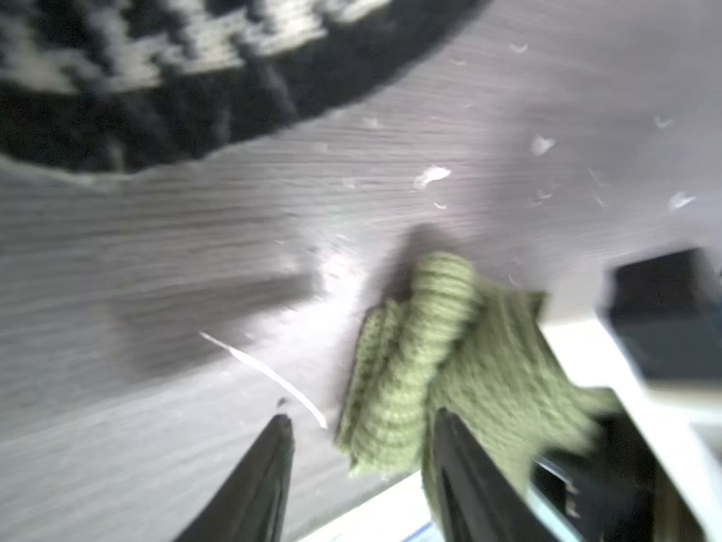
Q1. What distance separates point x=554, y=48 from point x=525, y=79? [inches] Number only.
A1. 0.9

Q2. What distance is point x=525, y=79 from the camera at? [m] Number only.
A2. 0.142

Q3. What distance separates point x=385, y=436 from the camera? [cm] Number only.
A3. 14.0

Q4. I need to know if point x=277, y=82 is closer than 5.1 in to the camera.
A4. yep

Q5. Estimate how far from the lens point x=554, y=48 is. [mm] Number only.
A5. 144

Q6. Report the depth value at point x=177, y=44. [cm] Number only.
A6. 6.3

